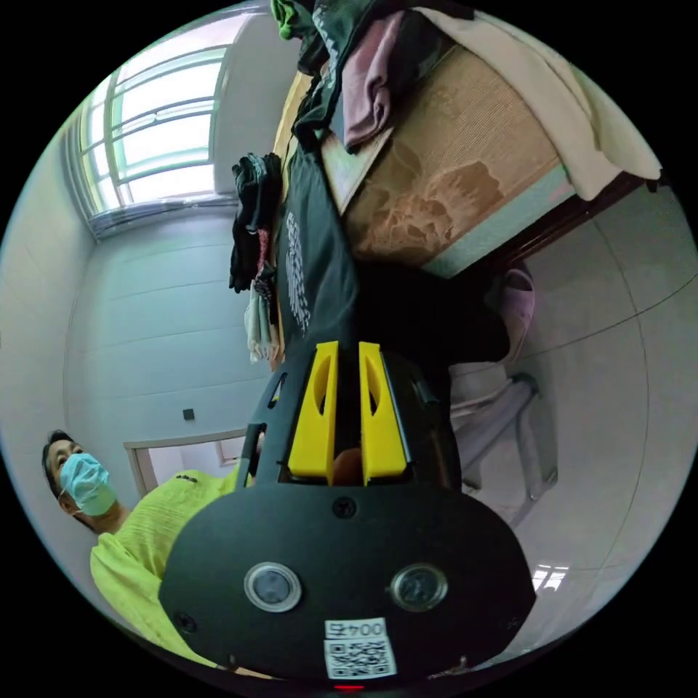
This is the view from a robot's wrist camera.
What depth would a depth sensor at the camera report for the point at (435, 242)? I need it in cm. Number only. 26.0
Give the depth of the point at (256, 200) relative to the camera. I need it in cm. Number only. 78.0
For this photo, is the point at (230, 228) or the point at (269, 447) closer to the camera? point at (269, 447)
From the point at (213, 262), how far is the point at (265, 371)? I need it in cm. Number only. 150.6
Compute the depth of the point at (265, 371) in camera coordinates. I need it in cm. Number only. 208.1
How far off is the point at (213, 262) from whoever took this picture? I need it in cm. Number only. 199.9
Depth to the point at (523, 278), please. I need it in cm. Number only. 47.0
